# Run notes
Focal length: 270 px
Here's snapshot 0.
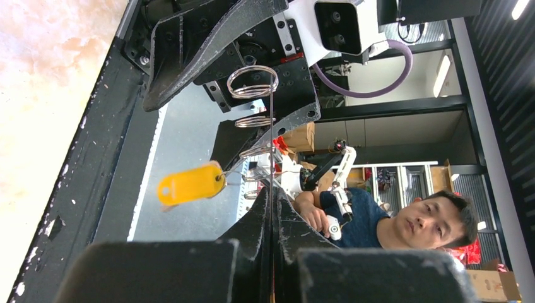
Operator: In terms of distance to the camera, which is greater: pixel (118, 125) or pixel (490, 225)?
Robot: Pixel (490, 225) is deeper.
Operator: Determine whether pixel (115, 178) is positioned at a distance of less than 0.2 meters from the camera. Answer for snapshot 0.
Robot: no
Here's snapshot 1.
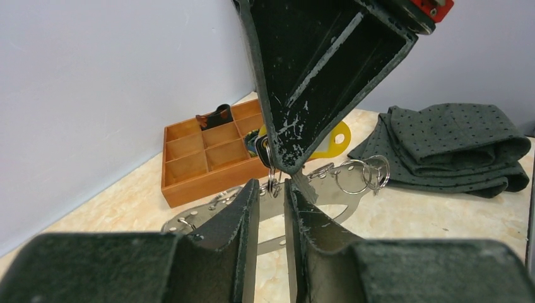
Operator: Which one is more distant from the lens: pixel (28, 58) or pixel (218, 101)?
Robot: Pixel (218, 101), by depth.
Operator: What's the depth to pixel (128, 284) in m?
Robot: Close to 0.03 meters.
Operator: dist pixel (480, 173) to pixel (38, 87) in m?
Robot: Just about 0.78 meters.
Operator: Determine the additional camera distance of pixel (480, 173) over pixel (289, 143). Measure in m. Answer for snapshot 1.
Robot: Looks like 0.30 meters.
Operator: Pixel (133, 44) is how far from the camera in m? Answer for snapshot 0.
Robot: Maybe 0.42 meters.
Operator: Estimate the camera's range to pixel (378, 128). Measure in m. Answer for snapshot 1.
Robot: It's roughly 0.56 meters from the lens.
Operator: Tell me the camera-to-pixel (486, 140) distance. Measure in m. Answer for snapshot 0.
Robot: It's 3.40 meters away.
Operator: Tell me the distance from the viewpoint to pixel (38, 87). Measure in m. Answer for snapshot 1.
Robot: It's about 0.50 meters away.
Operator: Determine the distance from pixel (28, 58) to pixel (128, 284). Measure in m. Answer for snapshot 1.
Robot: I get 0.64 meters.
